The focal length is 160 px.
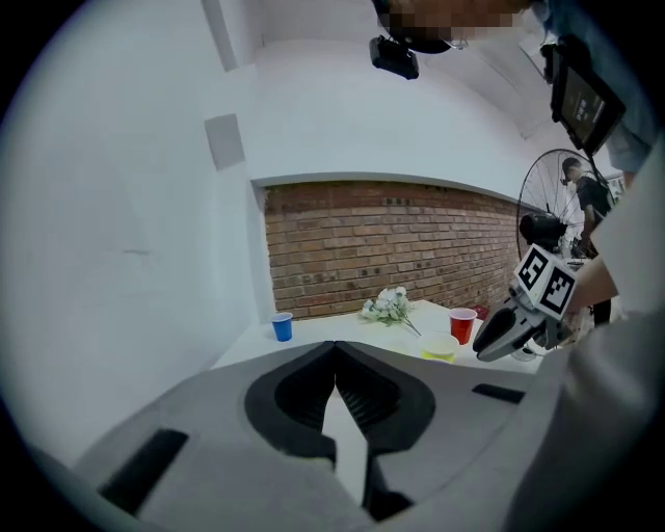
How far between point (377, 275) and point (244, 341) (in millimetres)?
729

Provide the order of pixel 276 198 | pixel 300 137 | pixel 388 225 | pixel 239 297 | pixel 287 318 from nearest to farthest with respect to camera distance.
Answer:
pixel 287 318, pixel 239 297, pixel 300 137, pixel 276 198, pixel 388 225

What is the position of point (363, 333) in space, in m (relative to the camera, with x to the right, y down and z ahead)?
(0.097, 0.215, 0.470)

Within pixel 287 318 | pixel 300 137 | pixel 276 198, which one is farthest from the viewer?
pixel 276 198

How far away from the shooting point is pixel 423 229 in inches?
36.57

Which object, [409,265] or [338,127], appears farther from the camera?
[409,265]

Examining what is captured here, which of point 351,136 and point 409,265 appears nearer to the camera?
point 351,136

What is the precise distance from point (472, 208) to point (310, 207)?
4.268 feet

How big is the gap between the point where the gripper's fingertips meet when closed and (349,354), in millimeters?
24

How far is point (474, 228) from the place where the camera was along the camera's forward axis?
1.003 metres

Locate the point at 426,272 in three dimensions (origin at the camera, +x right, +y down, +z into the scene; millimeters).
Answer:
(612, 47, 933)

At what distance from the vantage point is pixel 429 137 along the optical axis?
74.7 cm

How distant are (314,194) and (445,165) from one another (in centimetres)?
86.4

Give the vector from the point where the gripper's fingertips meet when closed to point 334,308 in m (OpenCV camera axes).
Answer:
(-0.001, 0.184, 0.741)

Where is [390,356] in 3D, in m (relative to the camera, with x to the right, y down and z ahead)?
(0.033, 0.052, 0.079)

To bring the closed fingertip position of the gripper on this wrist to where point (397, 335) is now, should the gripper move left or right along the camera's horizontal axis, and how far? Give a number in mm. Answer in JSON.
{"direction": "right", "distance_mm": 185}

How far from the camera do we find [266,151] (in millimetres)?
629

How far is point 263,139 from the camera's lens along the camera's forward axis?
0.619m

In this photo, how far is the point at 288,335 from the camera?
0.463 m

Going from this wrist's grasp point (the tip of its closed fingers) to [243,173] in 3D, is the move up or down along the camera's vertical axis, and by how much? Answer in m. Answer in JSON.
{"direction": "up", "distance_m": 0.468}

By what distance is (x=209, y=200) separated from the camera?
1.730 ft

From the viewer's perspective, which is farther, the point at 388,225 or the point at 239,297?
the point at 388,225

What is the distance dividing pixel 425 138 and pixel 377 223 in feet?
2.171

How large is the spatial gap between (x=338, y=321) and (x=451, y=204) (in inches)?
45.92

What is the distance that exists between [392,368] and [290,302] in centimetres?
80.9

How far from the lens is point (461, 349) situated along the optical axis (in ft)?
0.939

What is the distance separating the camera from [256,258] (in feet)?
2.185
